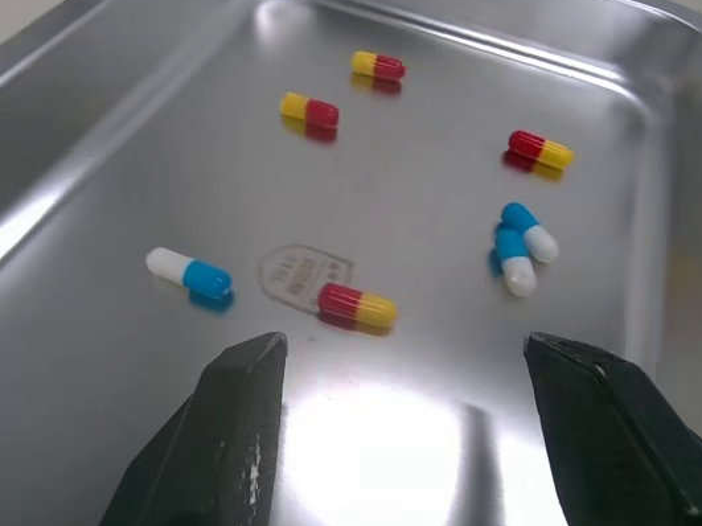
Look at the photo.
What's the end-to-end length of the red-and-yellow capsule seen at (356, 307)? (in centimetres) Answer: 2.1
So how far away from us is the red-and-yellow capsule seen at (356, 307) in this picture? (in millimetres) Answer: 133
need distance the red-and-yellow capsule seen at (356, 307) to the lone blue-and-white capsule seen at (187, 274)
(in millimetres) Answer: 44
